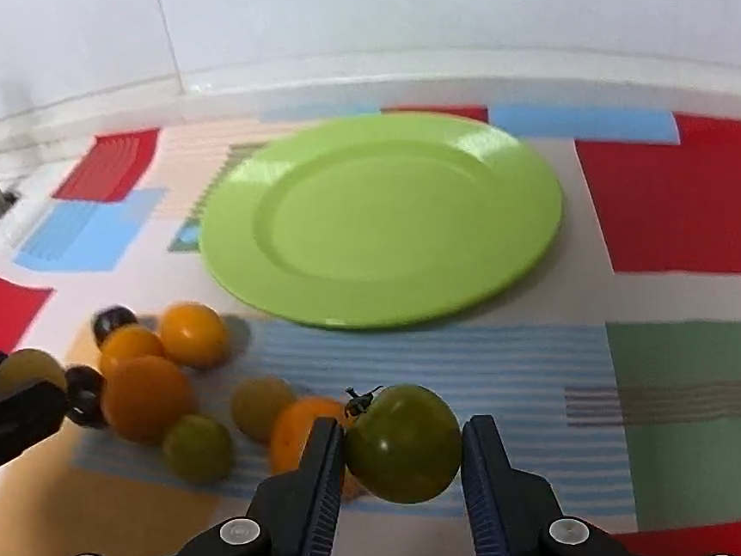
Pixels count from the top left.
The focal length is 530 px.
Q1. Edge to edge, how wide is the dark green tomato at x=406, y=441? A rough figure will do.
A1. I'd say 26 mm.

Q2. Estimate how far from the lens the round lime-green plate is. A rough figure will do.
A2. The depth is 319 mm.

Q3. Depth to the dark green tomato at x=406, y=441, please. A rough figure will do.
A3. I'd say 114 mm.

